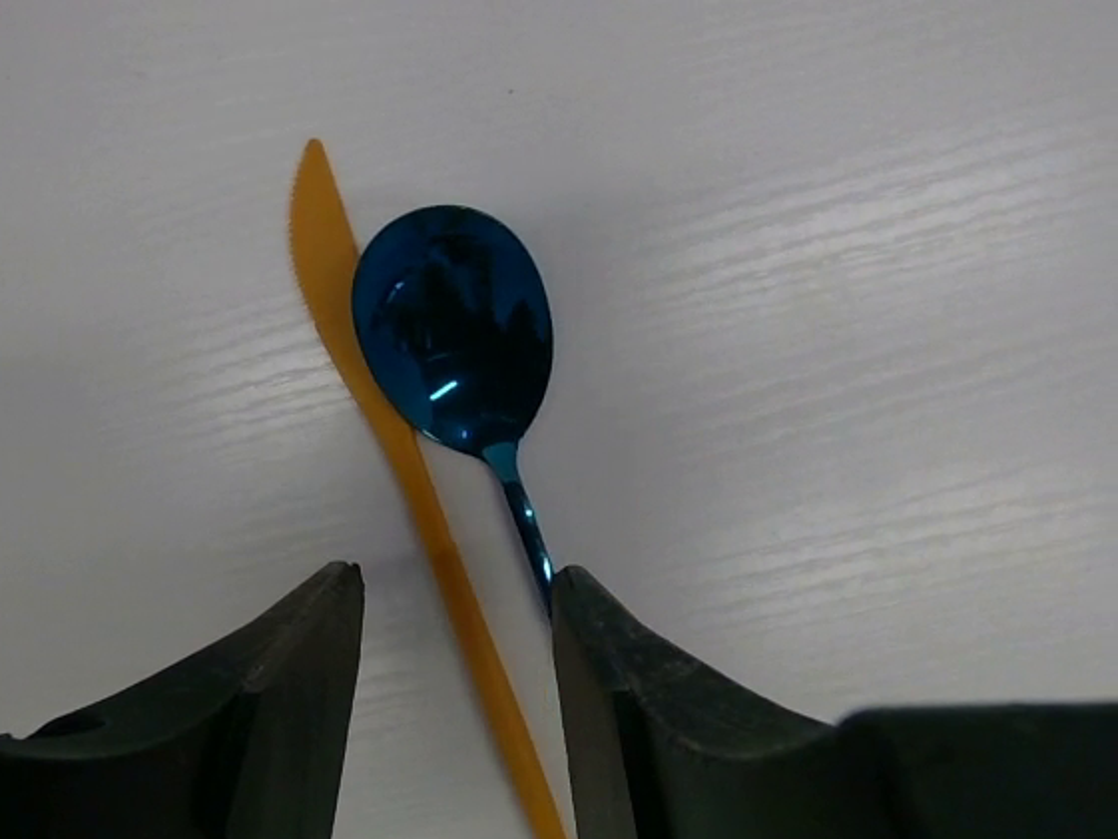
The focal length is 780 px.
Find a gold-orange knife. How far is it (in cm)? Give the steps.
Location: (423, 519)
Endpoints: (295, 172), (516, 798)
Size in the image = sqrt((516 - 295)^2 + (798 - 172)^2) = 664 px
True size ≈ 15.5 cm
Depth = focal length * true size / size in the image = 780 * 15.5 / 664 = 18.2 cm
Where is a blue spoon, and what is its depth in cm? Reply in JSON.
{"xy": [455, 339], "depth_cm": 16.0}
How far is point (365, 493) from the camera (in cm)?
17.8
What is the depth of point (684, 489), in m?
0.180
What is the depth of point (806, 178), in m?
0.167
